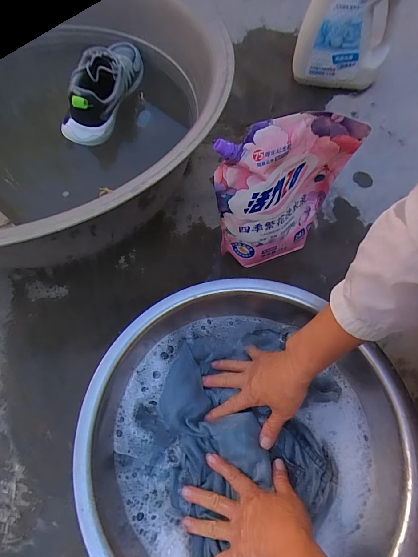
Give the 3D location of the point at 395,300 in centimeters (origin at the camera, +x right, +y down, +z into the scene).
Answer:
(15.8, 1.9, 27.6)

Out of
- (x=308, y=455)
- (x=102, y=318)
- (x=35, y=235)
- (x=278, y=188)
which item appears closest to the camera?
(x=35, y=235)

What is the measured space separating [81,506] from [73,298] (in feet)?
1.11

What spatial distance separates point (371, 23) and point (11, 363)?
1.01 m

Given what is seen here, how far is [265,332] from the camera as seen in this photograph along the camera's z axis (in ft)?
1.64

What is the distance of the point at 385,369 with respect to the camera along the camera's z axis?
1.300ft

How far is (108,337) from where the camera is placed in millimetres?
552

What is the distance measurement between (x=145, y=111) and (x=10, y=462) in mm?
668

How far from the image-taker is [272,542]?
304mm

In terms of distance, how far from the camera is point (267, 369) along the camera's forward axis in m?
0.41

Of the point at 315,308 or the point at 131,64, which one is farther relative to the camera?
the point at 131,64

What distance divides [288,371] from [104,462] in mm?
264

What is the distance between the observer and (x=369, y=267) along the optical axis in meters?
0.29

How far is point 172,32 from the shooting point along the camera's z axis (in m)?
0.63

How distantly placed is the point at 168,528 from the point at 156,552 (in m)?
0.02

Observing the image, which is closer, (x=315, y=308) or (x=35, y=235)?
(x=35, y=235)

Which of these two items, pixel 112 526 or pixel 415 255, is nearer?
pixel 415 255

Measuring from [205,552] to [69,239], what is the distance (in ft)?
1.43

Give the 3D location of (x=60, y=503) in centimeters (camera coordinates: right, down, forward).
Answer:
(-20.8, 31.6, 45.5)

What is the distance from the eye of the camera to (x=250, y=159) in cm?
42.2

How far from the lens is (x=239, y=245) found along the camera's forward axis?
1.865 feet

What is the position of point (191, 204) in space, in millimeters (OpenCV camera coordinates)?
(-36, -153, 672)

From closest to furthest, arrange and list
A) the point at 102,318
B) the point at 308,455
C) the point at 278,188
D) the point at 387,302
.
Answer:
the point at 387,302, the point at 308,455, the point at 278,188, the point at 102,318
